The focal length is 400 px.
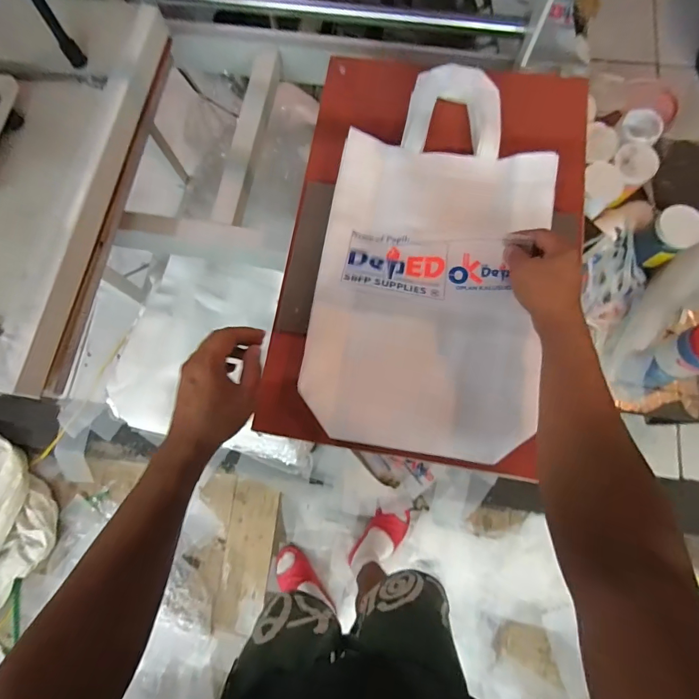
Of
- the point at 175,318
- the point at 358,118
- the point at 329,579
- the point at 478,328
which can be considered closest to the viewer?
the point at 478,328

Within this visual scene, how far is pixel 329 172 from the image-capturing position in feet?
1.927

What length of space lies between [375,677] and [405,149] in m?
0.652

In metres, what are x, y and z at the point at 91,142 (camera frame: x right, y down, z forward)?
(-0.366, -0.293, 0.565)

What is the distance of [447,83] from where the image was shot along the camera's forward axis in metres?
0.591

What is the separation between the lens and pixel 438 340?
503mm

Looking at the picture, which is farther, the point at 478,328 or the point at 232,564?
the point at 232,564

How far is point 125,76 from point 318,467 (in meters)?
1.084

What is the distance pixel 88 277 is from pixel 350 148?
1.385 feet

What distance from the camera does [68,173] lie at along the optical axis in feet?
1.819

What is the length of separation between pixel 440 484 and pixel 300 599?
593 millimetres

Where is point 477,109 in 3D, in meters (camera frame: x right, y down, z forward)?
(0.191, -0.356, 0.592)

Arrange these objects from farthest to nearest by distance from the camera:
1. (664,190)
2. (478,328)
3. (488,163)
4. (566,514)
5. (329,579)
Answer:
(329,579), (664,190), (488,163), (478,328), (566,514)

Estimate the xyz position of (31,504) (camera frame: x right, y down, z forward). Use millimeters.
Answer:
(-1056, 514, 1325)

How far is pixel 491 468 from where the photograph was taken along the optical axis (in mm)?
477

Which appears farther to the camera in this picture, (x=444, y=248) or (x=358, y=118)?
(x=358, y=118)

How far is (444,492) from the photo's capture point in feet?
4.240

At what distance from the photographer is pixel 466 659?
124.1cm

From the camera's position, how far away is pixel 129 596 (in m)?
0.333

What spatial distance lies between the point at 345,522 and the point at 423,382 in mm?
975

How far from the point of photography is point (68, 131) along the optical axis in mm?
569

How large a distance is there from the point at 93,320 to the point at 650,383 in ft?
5.513

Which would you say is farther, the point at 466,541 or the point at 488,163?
the point at 466,541
